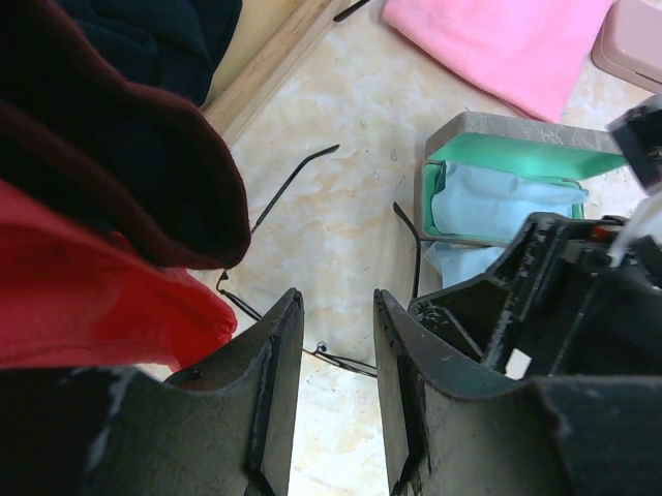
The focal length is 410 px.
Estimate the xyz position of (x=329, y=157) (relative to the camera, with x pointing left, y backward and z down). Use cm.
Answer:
(0.6, -33.8, -7.6)

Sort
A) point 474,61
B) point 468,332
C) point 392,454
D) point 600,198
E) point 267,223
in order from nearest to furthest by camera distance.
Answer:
point 392,454 → point 468,332 → point 267,223 → point 474,61 → point 600,198

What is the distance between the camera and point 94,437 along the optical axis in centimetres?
3.1

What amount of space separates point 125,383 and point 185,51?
0.293m

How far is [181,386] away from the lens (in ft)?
0.223

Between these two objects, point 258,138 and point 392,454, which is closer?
point 392,454

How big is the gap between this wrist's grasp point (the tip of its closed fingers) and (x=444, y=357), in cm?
6.7

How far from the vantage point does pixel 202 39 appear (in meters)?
0.279

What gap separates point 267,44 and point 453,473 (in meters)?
0.297

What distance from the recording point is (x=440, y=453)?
58 mm

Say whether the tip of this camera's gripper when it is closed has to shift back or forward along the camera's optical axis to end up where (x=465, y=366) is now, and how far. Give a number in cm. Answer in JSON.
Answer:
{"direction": "back", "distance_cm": 7.0}

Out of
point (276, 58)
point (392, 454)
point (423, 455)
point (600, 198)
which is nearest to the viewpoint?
point (423, 455)

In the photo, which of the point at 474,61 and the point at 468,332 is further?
the point at 474,61

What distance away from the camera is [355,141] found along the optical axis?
1.136 ft

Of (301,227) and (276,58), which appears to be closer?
(276,58)

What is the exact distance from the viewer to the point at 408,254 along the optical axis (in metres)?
0.340

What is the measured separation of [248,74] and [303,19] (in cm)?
6.2

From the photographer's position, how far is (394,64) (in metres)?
0.367

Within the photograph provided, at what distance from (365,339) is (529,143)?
19.1cm

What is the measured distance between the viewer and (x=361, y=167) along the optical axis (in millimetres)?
343

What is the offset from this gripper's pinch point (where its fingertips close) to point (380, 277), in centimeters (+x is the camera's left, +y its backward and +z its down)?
(-3.5, -18.3, 0.5)

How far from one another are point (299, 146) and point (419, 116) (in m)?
0.115

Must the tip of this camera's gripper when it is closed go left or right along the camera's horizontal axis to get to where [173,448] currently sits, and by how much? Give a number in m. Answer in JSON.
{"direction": "left", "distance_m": 0.018}

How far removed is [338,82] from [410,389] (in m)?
0.327

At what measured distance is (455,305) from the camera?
236 mm

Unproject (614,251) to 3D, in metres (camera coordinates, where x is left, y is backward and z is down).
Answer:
(-0.118, -0.169, 0.001)

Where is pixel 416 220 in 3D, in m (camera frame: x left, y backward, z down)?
(-0.068, -0.343, -0.024)
